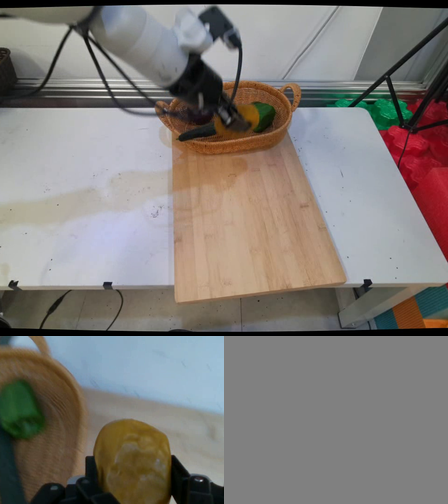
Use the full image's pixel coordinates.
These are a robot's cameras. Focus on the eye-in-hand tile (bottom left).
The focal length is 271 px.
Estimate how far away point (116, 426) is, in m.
0.17
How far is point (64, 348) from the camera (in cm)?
55.0
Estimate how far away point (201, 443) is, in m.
0.43
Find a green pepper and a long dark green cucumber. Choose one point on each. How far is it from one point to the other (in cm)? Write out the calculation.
Green pepper: at (20, 410), depth ≈ 40.5 cm
Long dark green cucumber: at (1, 459), depth ≈ 40.5 cm
Offset across the image ≈ 7.8 cm
Depth offset = 40.5 − 40.5 = 0.0 cm
Total distance = √(offset across the image² + depth offset²) = √(7.8² + 0.0²) = 7.8 cm
